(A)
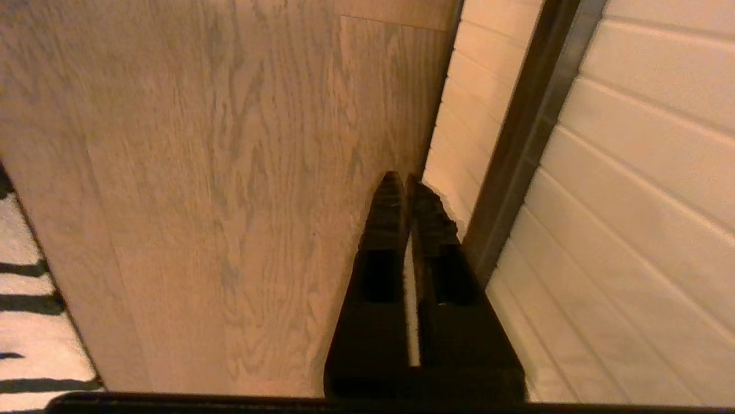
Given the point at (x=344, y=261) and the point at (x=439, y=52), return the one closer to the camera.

the point at (x=439, y=52)

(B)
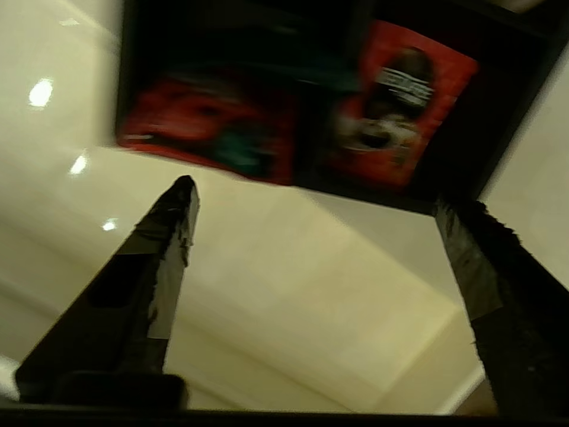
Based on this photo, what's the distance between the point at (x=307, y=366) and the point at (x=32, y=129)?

approximately 31.0 cm

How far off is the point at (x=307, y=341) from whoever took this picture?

approximately 35.4 cm

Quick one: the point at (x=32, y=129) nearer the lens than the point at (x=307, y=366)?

yes

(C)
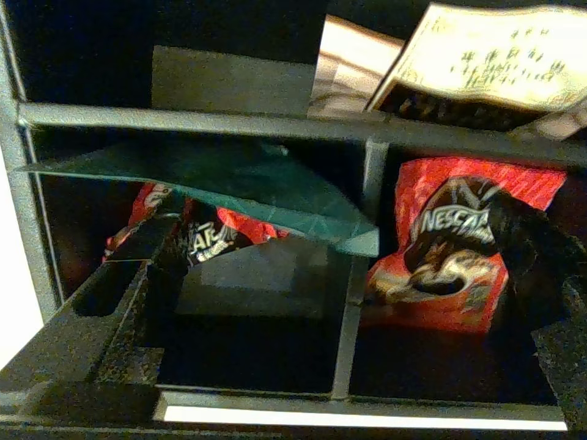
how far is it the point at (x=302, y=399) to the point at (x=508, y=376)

approximately 9.3 cm

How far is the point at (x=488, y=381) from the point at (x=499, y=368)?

approximately 1.0 cm

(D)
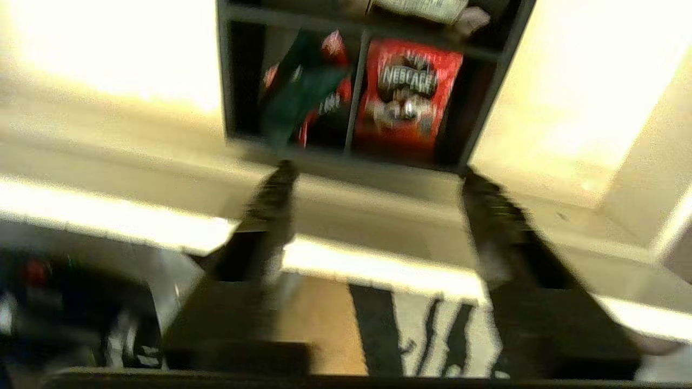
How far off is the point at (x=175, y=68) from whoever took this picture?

approximately 25.4 cm

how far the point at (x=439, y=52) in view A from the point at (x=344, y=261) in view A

approximately 31.1 cm

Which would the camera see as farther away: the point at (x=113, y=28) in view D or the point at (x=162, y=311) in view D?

the point at (x=162, y=311) in view D

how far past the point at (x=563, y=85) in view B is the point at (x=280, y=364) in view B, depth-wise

approximately 13.7 cm

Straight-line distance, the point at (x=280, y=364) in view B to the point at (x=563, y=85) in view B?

approximately 31.4 cm

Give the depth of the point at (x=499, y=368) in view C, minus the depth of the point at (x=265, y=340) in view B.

-18.1 cm

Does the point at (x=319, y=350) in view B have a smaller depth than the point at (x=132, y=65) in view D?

no

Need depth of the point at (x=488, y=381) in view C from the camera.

approximately 16.7 cm

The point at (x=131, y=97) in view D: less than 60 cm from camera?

yes

